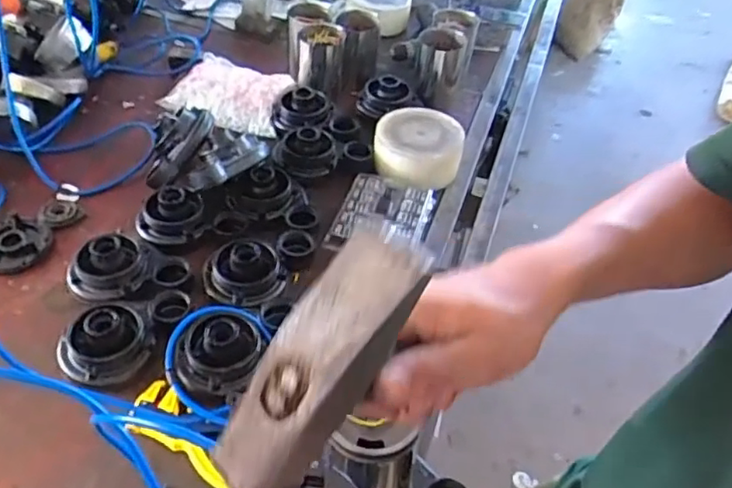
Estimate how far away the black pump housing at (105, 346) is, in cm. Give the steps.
Edge pixels: (56, 345), (155, 345)
Physical size: about 12.3 cm
Apparent size = 155 - 56 = 99 px
Focal length: about 600 px
Distance = focal length * physical size / apparent size = 600 * 12.3 / 99 = 74.5 cm
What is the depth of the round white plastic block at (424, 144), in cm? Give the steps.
Edge pixels: (373, 147), (464, 147)
Physical size: about 15.8 cm
Apparent size = 464 - 373 = 91 px
Distance = focal length * physical size / apparent size = 600 * 15.8 / 91 = 104.2 cm
